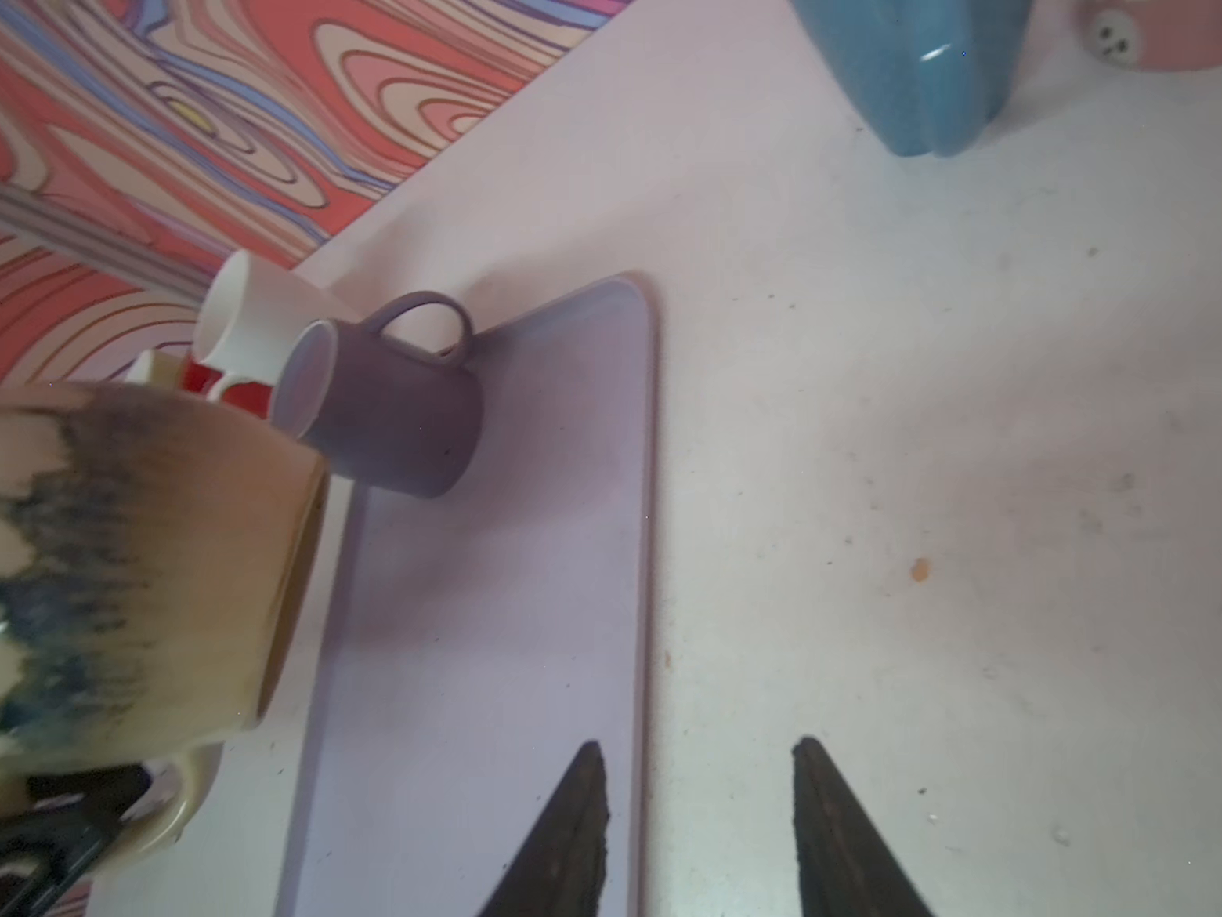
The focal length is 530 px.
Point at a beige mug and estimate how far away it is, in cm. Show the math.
Pixel: (142, 501)
Endpoints: (147, 386), (147, 851)
Size in pixels = 851 - 386 = 465 px
Real size ≈ 13.6 cm
Depth = focal length · real size / size in pixels = 530 · 13.6 / 465 = 15.5 cm
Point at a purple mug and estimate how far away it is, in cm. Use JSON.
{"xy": [383, 403], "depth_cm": 29.1}
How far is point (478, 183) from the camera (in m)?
0.426
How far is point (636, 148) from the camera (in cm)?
32.6
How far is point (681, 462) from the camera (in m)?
0.248
